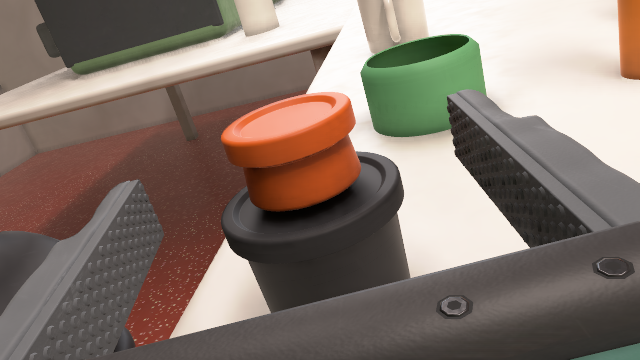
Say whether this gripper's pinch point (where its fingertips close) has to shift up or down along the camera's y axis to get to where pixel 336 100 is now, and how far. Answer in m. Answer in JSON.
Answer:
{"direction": "up", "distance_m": 0.024}

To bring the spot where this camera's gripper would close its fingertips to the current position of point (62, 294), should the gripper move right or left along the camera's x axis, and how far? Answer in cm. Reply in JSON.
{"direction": "left", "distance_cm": 5.3}

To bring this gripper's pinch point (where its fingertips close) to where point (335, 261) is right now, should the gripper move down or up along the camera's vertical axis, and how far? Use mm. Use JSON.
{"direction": "down", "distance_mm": 32}

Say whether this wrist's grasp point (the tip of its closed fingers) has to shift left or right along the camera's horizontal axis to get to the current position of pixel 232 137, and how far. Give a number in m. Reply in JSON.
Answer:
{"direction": "left", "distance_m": 0.023}

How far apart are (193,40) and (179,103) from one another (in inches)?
69.36

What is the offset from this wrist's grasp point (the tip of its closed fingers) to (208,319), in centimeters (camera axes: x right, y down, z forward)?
(-5.0, 7.6, 8.2)

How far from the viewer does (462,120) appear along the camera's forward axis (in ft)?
0.530

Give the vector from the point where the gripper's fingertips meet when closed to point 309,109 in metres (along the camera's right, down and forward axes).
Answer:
(0.003, -0.021, 0.005)

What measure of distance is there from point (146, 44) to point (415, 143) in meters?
1.580

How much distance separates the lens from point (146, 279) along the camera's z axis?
6.366 ft

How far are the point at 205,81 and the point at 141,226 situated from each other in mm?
4040

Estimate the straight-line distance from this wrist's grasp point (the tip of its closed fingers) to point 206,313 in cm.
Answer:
12.6

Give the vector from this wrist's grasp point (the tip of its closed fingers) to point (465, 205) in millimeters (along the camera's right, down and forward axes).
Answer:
(91, 19, 114)

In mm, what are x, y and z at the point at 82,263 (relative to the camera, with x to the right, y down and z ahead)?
(-61, 22, 134)

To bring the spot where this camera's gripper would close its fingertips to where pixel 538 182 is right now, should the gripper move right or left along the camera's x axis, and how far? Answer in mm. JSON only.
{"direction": "right", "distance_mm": 55}

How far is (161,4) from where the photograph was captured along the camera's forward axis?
170.2 cm

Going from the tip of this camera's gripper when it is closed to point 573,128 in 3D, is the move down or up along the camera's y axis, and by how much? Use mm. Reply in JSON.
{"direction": "up", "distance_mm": 30}

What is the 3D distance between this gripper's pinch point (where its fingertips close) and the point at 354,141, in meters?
0.263

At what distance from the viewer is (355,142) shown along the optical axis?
0.441 m

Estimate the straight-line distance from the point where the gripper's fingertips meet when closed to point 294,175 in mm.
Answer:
13
